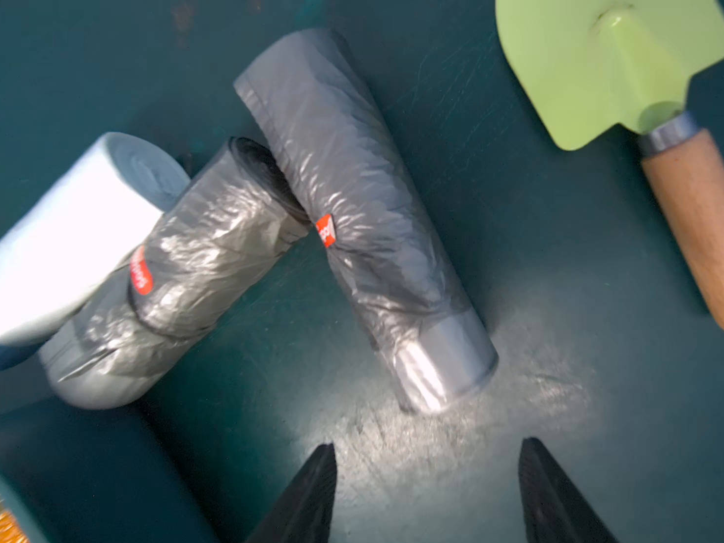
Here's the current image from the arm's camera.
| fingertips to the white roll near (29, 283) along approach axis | 0.080 m |
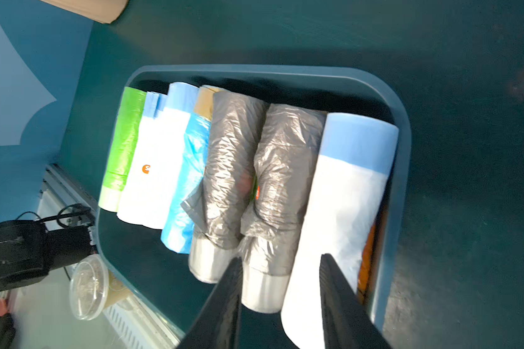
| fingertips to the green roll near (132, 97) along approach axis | 0.197 m |
